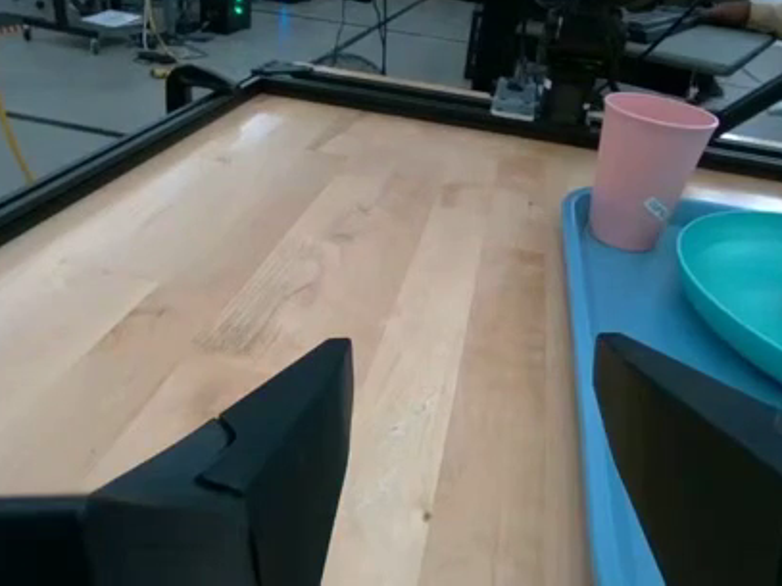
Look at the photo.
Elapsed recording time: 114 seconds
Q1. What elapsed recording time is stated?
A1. The stated elapsed recording time is 114 seconds.

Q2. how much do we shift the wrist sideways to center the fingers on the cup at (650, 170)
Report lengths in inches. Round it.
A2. 7 in to the right

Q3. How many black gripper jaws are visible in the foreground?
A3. There are two black gripper jaws in the foreground.

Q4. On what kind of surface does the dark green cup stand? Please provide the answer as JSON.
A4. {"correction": "The cup is pink, not dark green.", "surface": "a blue tray"}

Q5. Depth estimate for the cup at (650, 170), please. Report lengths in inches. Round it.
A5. about 18 in

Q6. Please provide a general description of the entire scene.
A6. The photo shows a light wooden tabletop with a dark frame along its edges, viewed past the black jaws of a gripper. A tray holding a cup and a teal dish lies on the right side. Beyond the table, a pale floor with cables and assorted equipment is visible.

